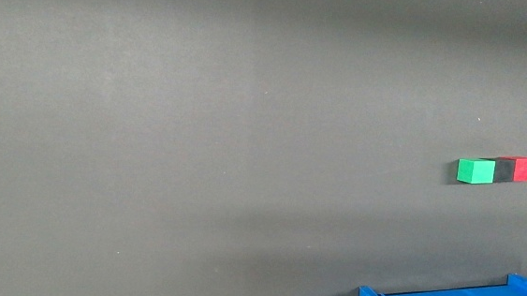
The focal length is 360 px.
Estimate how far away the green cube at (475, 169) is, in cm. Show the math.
True size ≈ 3.8 cm
Edge pixels: (475, 158), (475, 183)
Size in pixels = 183 - 158 = 25 px
Depth = focal length · true size / size in pixels = 360 · 3.8 / 25 = 54.7 cm
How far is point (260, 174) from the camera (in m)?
0.569
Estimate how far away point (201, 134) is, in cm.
55.1
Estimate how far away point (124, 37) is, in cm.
51.5
